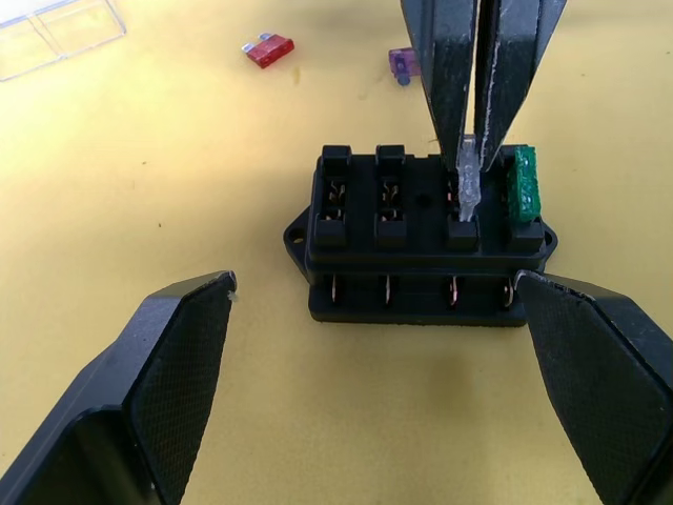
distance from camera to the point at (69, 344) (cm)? 12.6 centimeters
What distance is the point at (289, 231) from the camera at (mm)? 131 millimeters
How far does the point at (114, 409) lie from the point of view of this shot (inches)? 2.2 inches
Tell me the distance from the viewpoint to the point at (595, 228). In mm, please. 127 millimeters
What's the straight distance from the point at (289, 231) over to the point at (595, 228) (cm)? 9.5 centimeters
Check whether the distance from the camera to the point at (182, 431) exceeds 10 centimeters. no
